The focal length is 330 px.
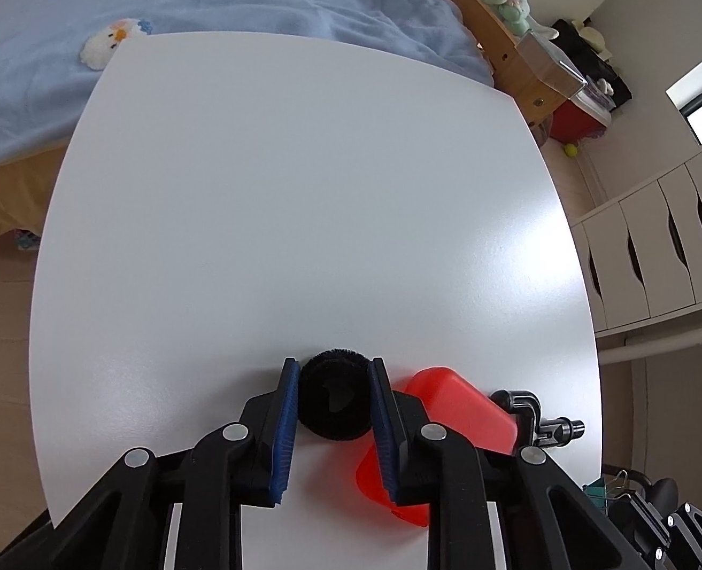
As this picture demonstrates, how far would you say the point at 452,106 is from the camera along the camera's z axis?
8.32 inches

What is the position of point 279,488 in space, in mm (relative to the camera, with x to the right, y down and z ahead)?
(-17, 50, 68)

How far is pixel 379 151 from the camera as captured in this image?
0.172 metres

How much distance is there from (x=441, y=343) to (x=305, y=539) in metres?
0.109

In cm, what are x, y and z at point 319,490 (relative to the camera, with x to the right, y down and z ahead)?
(-1.2, 8.4, 11.5)

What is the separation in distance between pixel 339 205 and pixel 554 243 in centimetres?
16.4

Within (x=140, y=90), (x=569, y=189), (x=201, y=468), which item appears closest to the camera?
(x=201, y=468)

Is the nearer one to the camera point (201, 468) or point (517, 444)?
point (201, 468)

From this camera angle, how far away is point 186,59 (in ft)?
0.495

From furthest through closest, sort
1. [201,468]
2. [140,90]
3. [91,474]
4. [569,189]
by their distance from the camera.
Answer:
1. [569,189]
2. [140,90]
3. [91,474]
4. [201,468]

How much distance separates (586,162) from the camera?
3.885ft

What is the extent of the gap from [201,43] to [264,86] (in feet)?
0.220

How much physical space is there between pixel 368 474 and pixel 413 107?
21.1cm

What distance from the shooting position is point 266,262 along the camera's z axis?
13.4cm

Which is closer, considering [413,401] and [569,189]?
[413,401]

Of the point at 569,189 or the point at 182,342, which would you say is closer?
the point at 182,342

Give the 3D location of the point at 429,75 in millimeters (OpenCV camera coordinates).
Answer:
(64, -165, 217)

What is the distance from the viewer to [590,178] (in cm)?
118.1

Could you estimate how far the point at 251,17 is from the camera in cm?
23.3

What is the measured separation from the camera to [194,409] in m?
0.109

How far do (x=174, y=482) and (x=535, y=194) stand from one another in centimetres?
26.7

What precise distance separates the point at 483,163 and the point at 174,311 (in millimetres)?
204

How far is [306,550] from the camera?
104 mm
